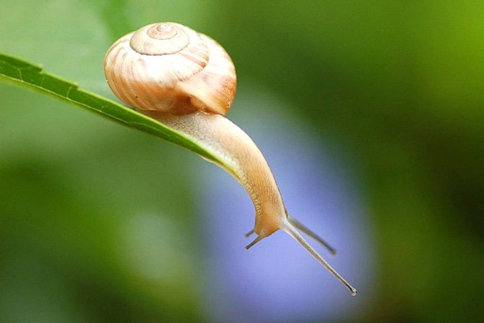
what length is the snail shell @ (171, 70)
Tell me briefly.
Around 0.015 m long.
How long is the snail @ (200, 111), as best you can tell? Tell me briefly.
0.038 m, roughly.
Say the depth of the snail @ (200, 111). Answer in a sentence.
I'd say 0.108 m.
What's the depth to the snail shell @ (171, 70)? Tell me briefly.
Roughly 0.105 m from the viewpoint.
